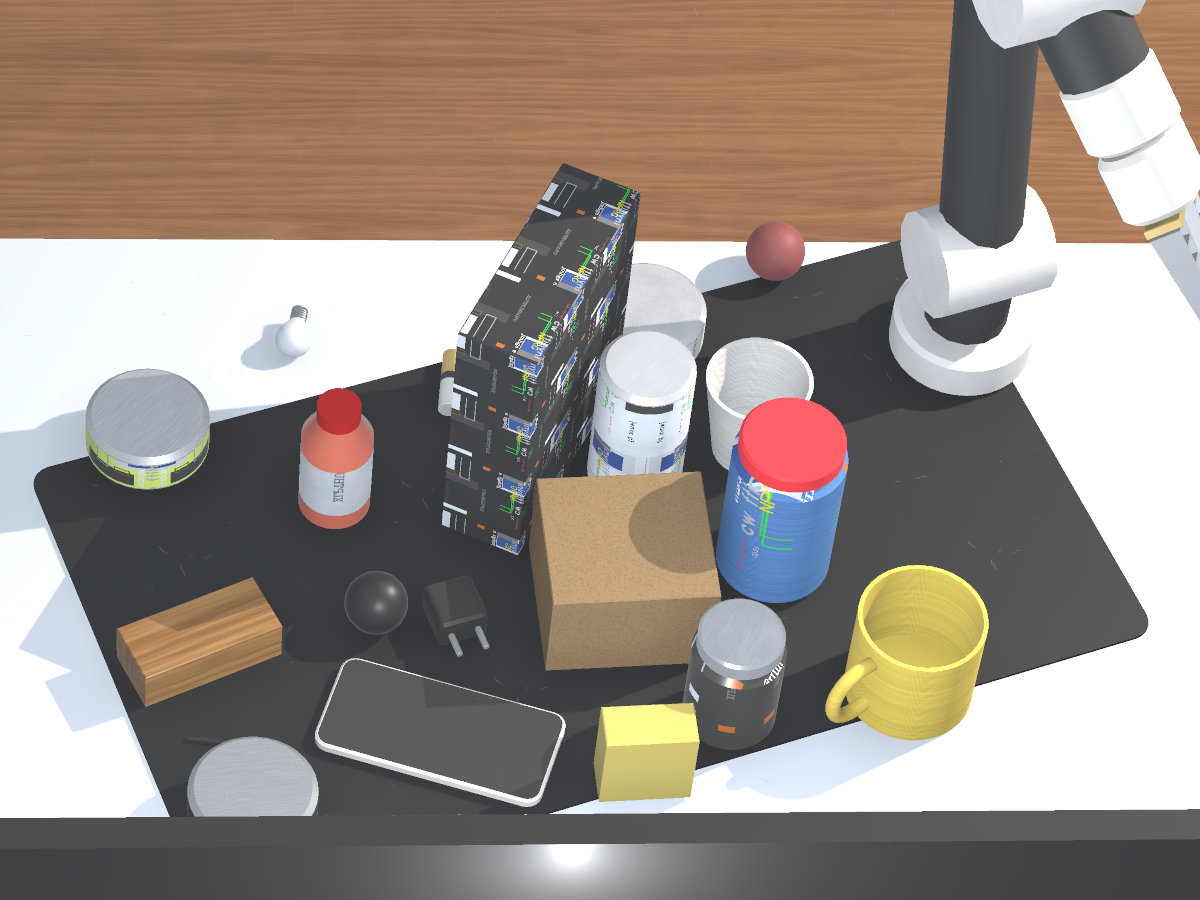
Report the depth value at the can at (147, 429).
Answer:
3.23 m
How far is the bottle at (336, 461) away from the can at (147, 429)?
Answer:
0.14 m
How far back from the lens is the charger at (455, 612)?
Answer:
3.17 m
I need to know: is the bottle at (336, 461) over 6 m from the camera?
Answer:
no
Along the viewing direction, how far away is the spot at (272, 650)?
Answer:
3.15 m
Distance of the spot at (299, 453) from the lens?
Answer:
3.27 m
